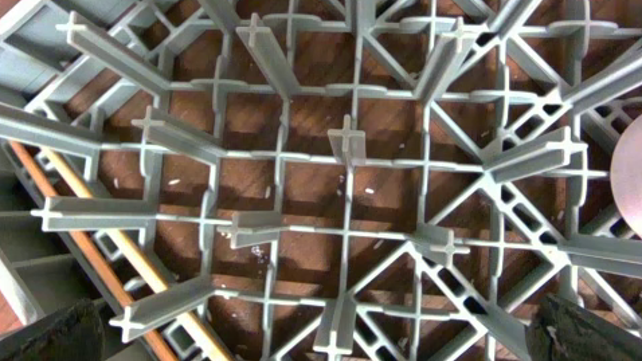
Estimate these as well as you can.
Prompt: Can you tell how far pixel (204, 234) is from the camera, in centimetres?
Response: 23.4 cm

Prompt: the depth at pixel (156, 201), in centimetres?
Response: 25.1 cm

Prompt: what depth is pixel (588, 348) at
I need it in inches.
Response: 3.1 in

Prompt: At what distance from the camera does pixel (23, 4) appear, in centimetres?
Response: 20.8 cm

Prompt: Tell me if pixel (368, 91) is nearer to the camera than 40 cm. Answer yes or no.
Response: yes

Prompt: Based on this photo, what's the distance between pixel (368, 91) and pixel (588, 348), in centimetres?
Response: 17.1 cm

